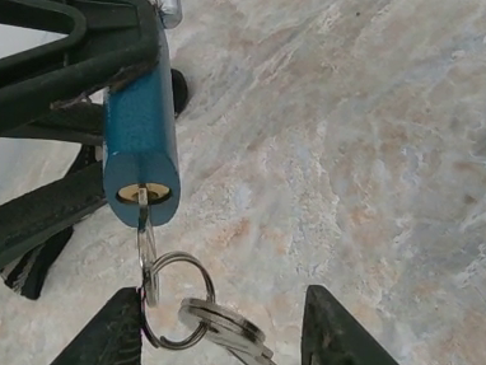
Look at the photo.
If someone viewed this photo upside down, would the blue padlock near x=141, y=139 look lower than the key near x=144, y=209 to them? yes
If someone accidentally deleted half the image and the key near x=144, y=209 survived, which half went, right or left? right
